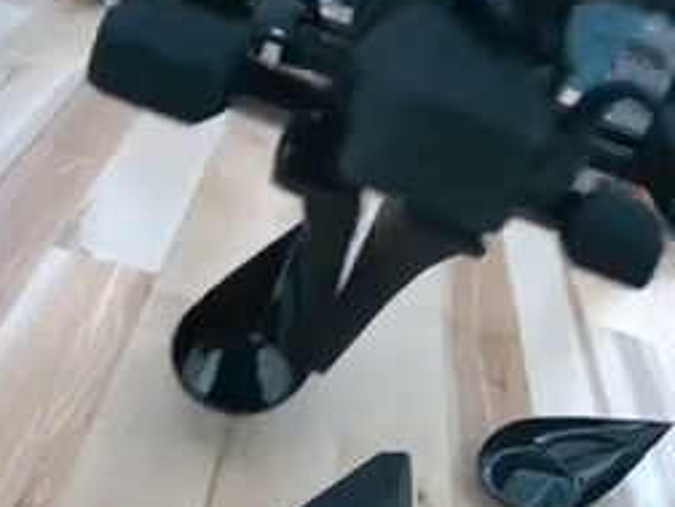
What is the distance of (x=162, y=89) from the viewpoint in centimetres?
26.4

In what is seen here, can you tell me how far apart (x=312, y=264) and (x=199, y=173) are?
0.695ft

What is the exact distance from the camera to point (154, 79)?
0.862 feet

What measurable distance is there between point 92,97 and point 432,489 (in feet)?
1.035

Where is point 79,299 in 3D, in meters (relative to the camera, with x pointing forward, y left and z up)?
(0.374, 0.103, -0.020)

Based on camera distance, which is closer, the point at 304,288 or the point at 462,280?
the point at 304,288

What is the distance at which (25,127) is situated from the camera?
477mm

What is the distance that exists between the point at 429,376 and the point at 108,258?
15.0 cm

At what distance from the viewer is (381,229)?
0.291 metres

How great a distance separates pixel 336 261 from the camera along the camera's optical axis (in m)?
0.291

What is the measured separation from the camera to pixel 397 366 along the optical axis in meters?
0.393

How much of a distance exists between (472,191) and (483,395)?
7.36 inches

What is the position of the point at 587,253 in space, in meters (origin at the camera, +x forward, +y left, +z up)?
(0.279, -0.082, 0.000)

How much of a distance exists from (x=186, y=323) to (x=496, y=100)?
17.2 centimetres

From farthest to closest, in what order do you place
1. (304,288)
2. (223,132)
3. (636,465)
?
(223,132), (636,465), (304,288)

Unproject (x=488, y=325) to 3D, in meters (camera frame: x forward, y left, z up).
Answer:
(0.444, -0.079, -0.037)

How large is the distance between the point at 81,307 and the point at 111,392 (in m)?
0.052

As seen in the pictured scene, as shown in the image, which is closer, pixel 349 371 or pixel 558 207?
pixel 558 207

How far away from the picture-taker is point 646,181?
67.7 centimetres

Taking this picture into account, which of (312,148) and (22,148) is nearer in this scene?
(312,148)

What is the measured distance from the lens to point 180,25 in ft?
0.883

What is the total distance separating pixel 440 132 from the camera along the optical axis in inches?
8.61

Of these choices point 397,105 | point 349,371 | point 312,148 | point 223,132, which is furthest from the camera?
point 223,132
